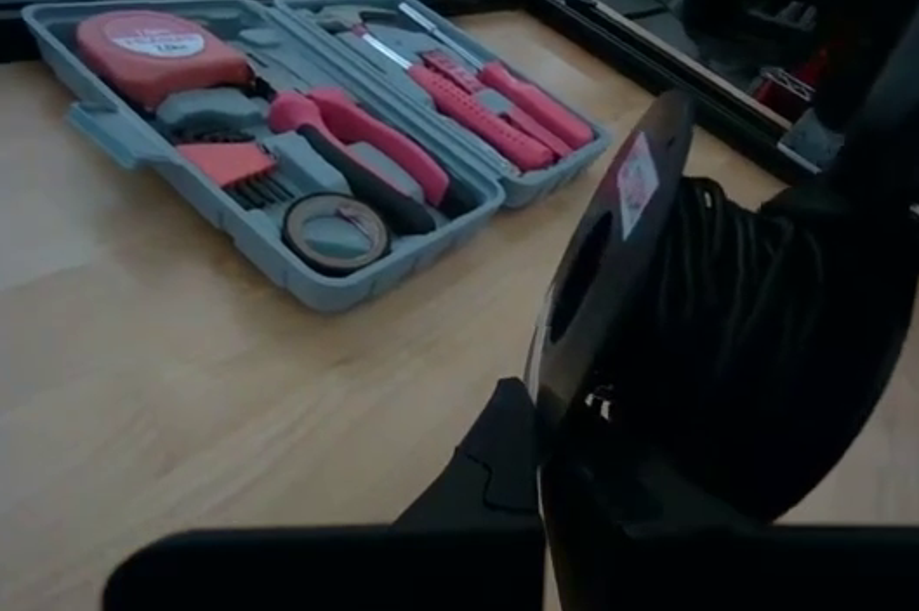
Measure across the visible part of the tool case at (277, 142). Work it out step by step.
Physical size ≈ 21.4 cm
Endpoints: (37, 41), (482, 228)
Apparent size = √((482 - 37)² + (228 - 41)²) = 483 px
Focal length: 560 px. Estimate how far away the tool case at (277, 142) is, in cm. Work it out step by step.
Distance from the camera = focal length × physical size / apparent size = 560 × 21.4 / 483 = 24.8 cm
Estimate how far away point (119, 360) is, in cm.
18.6
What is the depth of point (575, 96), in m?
0.48
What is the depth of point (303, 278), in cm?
20.7
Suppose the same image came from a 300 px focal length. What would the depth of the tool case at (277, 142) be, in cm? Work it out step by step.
Distance from the camera = focal length × physical size / apparent size = 300 × 21.4 / 483 = 13.3 cm
